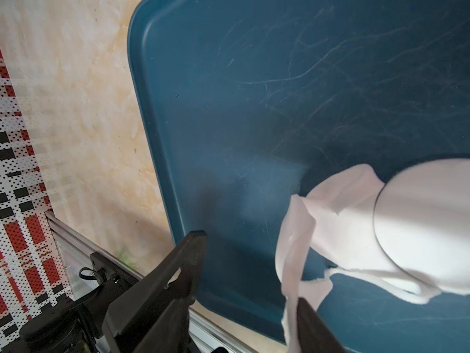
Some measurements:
how far to the round white dumpling wrapper @ (461, 229) from gripper tips in each direction -> right 10.9 centimeters; up 2.5 centimeters; forward 2.5 centimeters
If the end effector should aim straight at the blue tray @ (259, 101), what in-plane move is needed? -> right 1.5 centimeters; up 7.3 centimeters
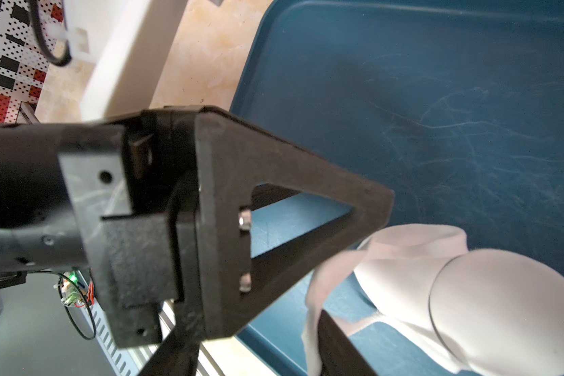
how far to the ragged dough from gripper tips in each direction -> right 10.5 centimeters; up 0.0 centimeters; forward 5.6 centimeters
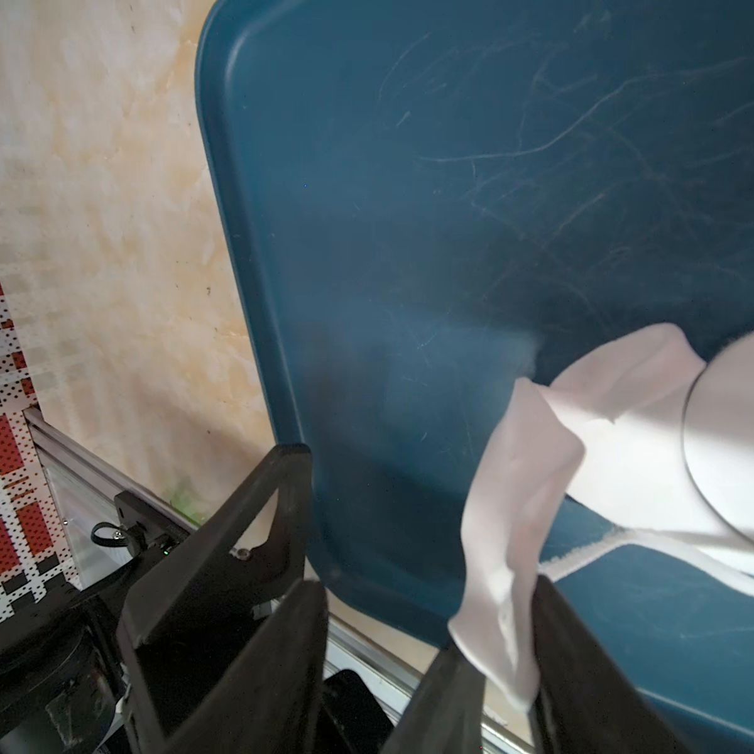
how far to the blue tray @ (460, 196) from gripper tips in each direction -> right 1.4 centimeters; up 7.3 centimeters; forward 8.9 centimeters
